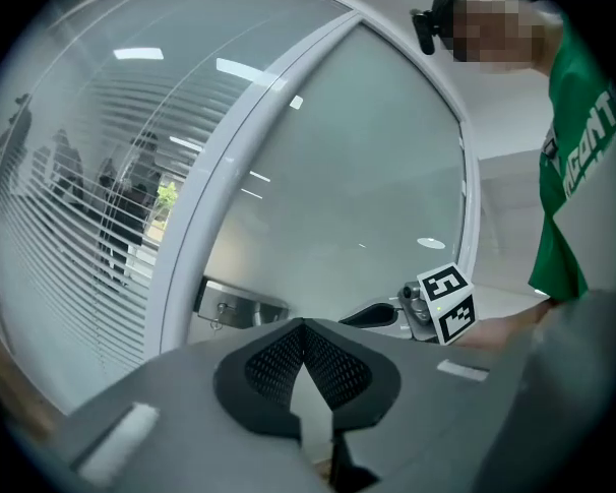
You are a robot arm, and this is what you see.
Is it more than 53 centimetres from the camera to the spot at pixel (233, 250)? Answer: no
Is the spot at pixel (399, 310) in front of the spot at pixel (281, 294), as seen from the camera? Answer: yes
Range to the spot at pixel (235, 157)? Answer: 20.1 centimetres
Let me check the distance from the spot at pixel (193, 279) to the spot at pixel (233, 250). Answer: 8.2 centimetres
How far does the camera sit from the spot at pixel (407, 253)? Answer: 41.8 centimetres
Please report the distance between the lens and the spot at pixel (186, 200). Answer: 17.8 centimetres
